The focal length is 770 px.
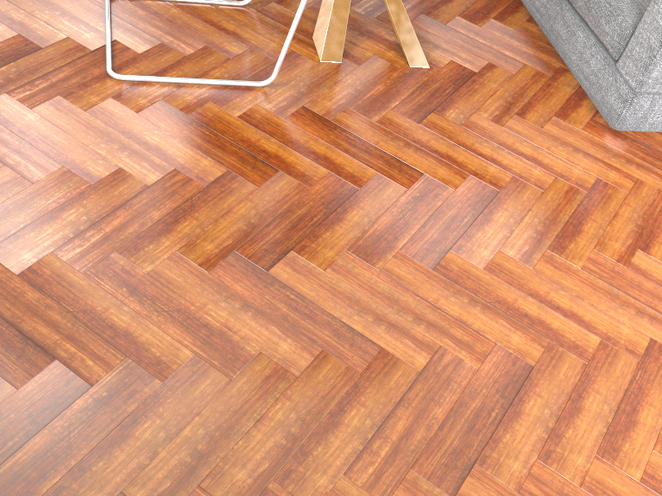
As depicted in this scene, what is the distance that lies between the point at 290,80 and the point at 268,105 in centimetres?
22

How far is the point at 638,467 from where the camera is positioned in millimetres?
2211

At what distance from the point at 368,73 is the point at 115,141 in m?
1.21

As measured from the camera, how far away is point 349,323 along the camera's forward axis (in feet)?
7.75

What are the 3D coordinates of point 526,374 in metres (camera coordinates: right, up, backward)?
(0.60, -0.39, -2.37)

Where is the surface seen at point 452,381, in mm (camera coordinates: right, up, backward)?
(363, -400, -2289)

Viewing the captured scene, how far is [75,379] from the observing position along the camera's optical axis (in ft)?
6.64

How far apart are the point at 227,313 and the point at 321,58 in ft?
5.02

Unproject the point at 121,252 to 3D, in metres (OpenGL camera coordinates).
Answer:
(-0.66, -0.01, -2.37)

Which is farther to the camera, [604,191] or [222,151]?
[604,191]

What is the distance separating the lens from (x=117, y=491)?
1.83m

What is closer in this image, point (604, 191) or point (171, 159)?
point (171, 159)

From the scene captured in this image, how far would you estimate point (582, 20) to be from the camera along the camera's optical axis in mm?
3731

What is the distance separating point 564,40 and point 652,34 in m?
0.63

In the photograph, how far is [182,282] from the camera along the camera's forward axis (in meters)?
2.34

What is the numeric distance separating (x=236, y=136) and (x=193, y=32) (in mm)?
726

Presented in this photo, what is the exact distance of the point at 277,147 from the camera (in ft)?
9.52

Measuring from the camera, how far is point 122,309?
2220 mm

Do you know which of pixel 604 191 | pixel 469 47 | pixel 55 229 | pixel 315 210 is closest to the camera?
pixel 55 229

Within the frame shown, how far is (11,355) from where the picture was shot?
2.03 meters

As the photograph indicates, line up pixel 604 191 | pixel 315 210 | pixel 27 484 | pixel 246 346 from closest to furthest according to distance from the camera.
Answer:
pixel 27 484, pixel 246 346, pixel 315 210, pixel 604 191

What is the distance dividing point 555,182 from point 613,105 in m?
0.61

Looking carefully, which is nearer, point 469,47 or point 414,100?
point 414,100
